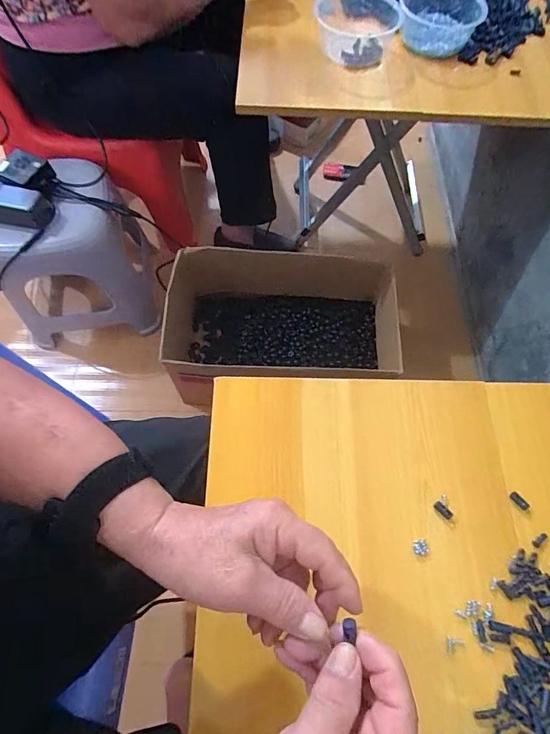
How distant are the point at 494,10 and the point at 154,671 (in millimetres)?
1362

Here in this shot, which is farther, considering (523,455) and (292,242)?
(292,242)

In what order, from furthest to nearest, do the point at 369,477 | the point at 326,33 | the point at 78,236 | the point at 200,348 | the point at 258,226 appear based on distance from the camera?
the point at 258,226 → the point at 200,348 → the point at 78,236 → the point at 326,33 → the point at 369,477

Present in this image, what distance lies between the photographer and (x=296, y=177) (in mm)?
1373

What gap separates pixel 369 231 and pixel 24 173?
870 mm

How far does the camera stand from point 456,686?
316 mm

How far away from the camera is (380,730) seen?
0.655ft

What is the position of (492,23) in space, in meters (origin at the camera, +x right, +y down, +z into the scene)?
(0.389, -0.611, 0.740)

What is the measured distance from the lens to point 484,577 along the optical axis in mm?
352

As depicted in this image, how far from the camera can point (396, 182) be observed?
1.047m

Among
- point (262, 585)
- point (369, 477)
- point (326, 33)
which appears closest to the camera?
point (262, 585)

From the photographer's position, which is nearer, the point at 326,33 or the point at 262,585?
the point at 262,585

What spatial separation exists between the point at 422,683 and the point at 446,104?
30.29 inches

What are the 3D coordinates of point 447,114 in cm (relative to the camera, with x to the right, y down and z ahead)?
(27.5, -40.0, 65.7)

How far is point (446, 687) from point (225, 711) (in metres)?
0.179

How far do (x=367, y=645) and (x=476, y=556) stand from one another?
0.627 ft

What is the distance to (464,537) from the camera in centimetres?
36.8

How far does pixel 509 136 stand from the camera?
94.0cm

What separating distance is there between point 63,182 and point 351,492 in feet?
2.944

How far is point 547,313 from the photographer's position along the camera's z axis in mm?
780

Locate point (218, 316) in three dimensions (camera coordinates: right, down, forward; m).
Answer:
(-0.148, -0.131, 1.092)

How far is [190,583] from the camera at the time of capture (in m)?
0.231

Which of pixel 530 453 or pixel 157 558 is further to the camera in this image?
pixel 530 453
